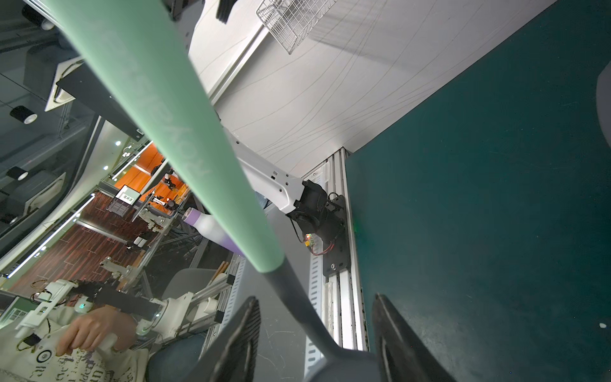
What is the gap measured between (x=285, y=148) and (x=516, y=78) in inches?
23.18

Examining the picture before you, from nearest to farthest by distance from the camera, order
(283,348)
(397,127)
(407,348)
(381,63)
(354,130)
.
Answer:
(407,348) < (283,348) < (381,63) < (397,127) < (354,130)

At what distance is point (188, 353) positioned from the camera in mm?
680

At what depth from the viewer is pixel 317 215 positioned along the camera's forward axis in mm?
432

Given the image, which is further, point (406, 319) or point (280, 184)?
point (280, 184)

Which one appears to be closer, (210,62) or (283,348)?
(283,348)

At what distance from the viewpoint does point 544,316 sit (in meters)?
0.23

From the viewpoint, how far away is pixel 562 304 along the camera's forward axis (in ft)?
0.74

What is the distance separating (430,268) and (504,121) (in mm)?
287

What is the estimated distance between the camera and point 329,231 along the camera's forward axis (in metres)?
0.48

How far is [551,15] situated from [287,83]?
596mm

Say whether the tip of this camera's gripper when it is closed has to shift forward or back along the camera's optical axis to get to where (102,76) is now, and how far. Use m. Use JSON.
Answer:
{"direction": "back", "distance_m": 0.052}

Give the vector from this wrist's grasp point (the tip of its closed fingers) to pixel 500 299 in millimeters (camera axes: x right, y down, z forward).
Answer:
(229, 79, 167)

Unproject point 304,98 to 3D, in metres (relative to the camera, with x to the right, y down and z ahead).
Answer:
(-0.023, -0.238, 0.622)

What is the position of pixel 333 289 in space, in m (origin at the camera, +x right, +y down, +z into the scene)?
(0.043, 0.195, 0.434)

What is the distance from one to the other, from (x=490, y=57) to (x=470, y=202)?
376 millimetres

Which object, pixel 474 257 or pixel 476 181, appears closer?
pixel 474 257

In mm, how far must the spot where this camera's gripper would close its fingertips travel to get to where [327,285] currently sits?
382

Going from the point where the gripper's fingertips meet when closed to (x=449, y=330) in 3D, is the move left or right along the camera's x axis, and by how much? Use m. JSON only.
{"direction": "right", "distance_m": 0.177}

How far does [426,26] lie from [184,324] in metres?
1.12

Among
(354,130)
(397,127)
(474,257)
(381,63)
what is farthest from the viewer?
(354,130)

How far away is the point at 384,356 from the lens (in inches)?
3.10

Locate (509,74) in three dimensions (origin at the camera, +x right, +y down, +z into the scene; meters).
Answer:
(0.403, -0.212, 0.439)

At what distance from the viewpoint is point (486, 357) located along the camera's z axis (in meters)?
0.24

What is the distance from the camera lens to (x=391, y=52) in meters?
0.54

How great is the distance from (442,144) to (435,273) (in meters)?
0.26
